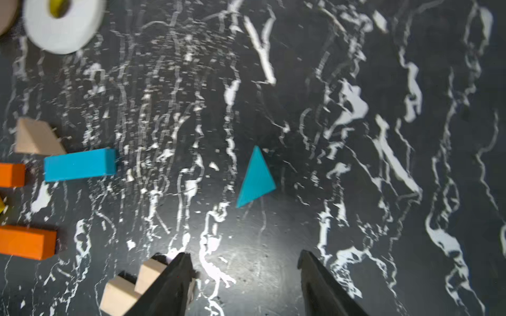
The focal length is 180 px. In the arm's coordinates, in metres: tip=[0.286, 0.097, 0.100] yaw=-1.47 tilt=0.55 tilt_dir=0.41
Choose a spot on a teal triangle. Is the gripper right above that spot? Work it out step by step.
Teal triangle: pixel (254, 178)
Spot straight below the gripper: (263, 217)
Offset right in the image ≈ -0.004 m
Offset up in the image ≈ 0.039 m
Image right, in the arm's axes = (cos(yaw), sin(yaw)) = (cos(-1.47), sin(-1.47)) = (0.101, -0.995)
Image up, in the arm's axes = (-sin(yaw), cos(yaw)) = (0.995, 0.101)
Move = offset right × image right + offset up × image up = -0.004 × (0.101, -0.995) + 0.039 × (0.995, 0.101) = (0.038, 0.008) m
Goal = tip + move = (0.286, 0.097) + (0.038, 0.008) = (0.324, 0.105) m
Length of the move = √(0.038² + 0.008²) = 0.039 m
Lined up (within 0.02 m)? 0.039 ≥ 0.02, so no
